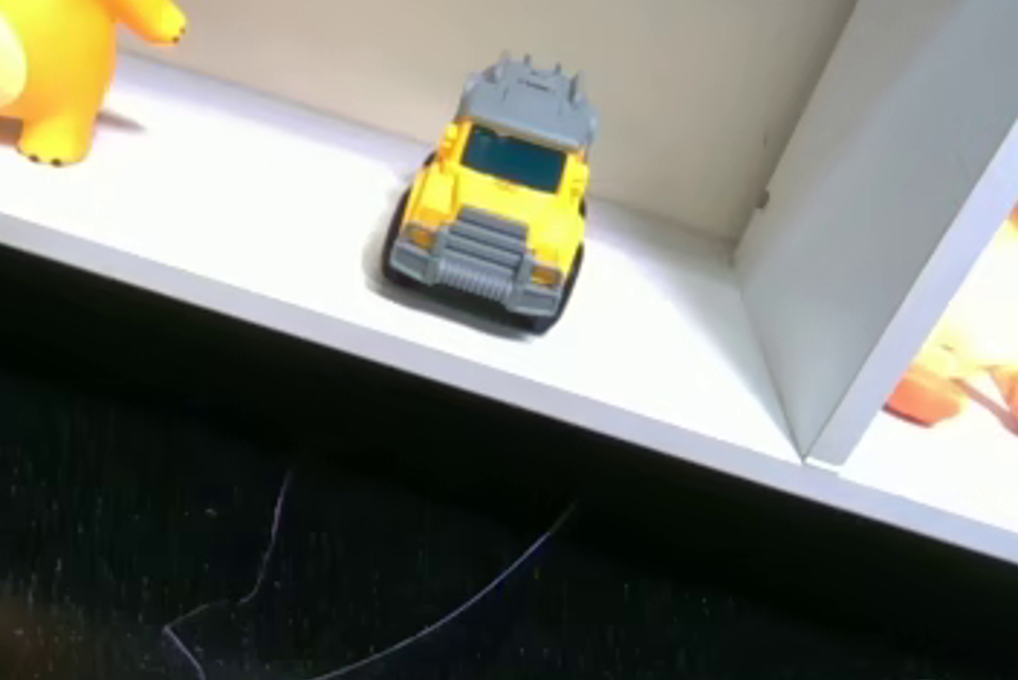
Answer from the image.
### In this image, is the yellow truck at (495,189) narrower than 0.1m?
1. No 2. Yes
2

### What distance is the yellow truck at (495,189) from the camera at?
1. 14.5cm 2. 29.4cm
2

